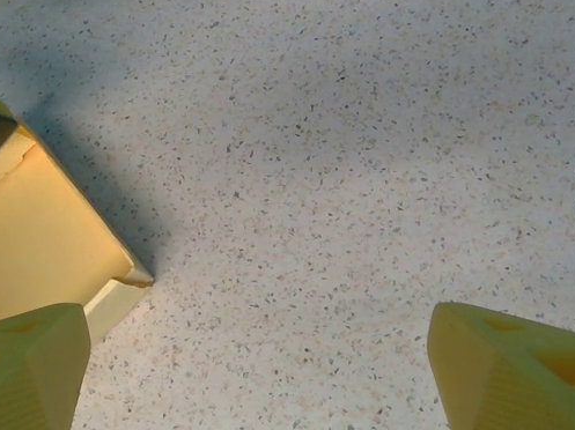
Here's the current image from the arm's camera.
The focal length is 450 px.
<question>Looking at the image, how far left or right of the fingertips is the box at (13, 244)?
A) left: 6.6in
B) right: 6.6in</question>
<answer>A) left: 6.6in</answer>
